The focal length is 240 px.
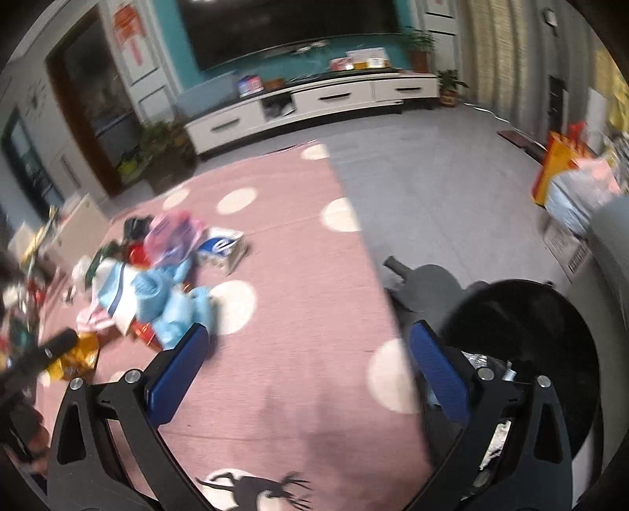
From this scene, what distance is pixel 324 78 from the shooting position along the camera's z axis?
1386 mm

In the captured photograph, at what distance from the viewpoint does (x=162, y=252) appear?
10.11 inches

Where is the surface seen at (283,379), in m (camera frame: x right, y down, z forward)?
(-0.024, 0.103, 0.182)

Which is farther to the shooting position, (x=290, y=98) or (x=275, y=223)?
(x=290, y=98)

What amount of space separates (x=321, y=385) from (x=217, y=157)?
1.896 metres

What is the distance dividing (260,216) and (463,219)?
786 millimetres

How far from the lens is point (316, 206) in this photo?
12.61 inches

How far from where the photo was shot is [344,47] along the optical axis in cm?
136.0

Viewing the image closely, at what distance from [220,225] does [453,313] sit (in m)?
0.321

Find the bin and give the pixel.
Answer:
(523, 354)

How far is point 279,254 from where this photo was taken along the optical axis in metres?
0.276

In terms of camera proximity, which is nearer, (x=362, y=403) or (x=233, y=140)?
(x=362, y=403)

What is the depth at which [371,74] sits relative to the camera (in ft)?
4.438

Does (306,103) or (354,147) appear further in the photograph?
(306,103)

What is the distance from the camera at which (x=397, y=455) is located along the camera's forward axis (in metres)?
0.122

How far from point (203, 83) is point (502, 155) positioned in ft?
6.689

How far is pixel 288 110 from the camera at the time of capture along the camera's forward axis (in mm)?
1535

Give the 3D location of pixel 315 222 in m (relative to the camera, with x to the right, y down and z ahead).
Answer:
(0.004, -0.041, 0.299)
